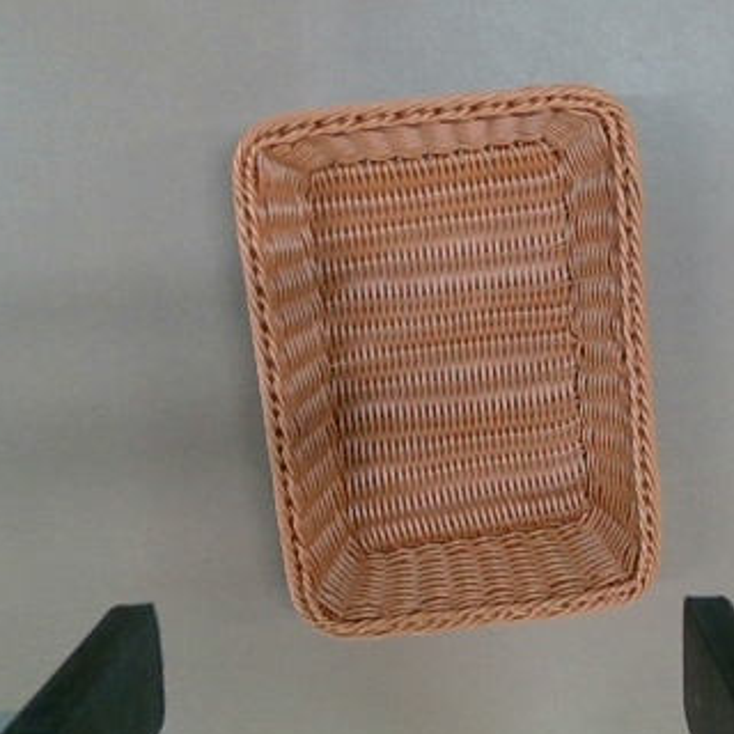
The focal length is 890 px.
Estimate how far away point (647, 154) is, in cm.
60.0
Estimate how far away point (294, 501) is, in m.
0.570
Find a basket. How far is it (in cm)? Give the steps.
Location: (443, 271)
Opposite edges: (427, 101), (485, 623)
Apparent size = √((485 - 427)² + (623 - 101)²) = 525 px
Actual size ≈ 34.1 cm
Distance from the camera = focal length · actual size / apparent size = 890 · 34.1 / 525 = 57.8 cm
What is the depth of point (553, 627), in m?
0.655
